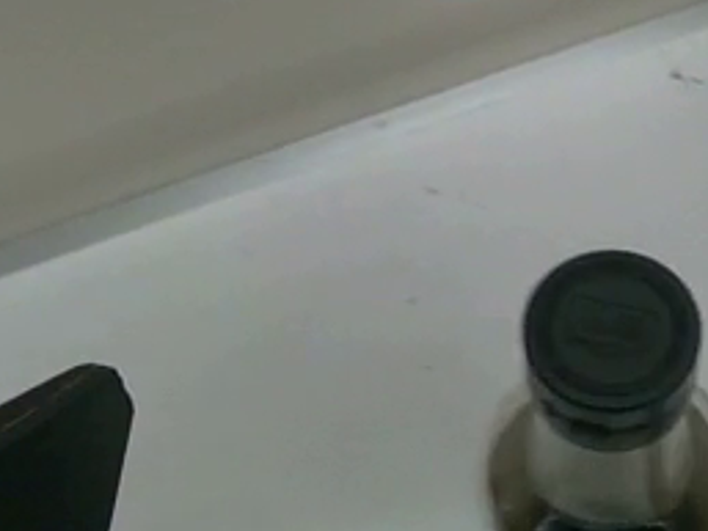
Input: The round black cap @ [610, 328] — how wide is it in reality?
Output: 1.1 inches
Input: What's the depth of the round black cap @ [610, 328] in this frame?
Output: 7.1 inches
